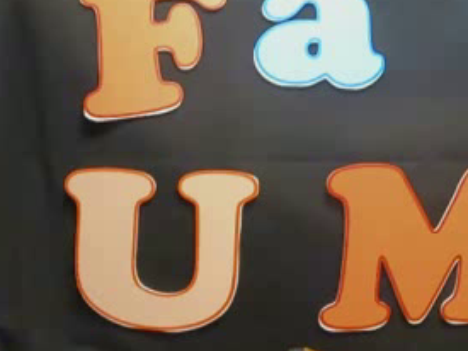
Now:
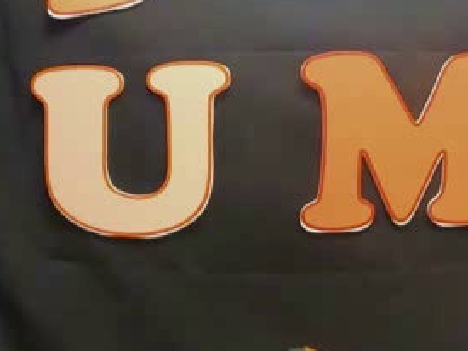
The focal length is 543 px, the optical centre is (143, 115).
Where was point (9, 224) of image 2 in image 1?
[36, 308]
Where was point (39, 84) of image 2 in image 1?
[73, 183]
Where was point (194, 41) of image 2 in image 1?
[225, 149]
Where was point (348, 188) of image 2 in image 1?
[366, 291]
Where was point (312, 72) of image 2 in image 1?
[337, 183]
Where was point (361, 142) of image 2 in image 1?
[381, 249]
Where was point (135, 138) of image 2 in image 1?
[164, 240]
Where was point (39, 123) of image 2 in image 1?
[72, 221]
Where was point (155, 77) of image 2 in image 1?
[186, 184]
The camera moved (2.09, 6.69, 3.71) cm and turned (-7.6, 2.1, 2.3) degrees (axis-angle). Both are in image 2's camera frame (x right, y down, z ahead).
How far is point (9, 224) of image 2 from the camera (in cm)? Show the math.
Same point in image 1: (36, 308)
Lens distortion: too large to triangulate
Depth by eye ≈ 82.9 cm
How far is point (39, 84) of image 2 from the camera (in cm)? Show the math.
Same point in image 1: (73, 183)
Lens distortion: too large to triangulate
Depth by eye ≈ 84.4 cm
